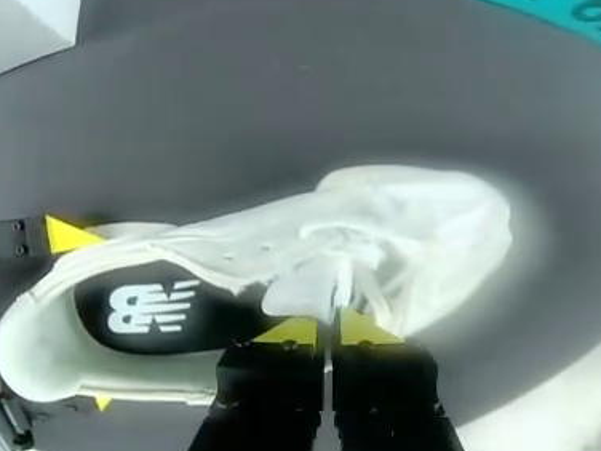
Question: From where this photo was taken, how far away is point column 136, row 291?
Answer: 6.8 in

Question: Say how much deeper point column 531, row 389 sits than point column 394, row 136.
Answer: 2.4 in

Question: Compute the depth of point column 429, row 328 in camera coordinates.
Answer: 9.5 in

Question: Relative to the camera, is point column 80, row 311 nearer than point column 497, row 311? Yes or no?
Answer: yes

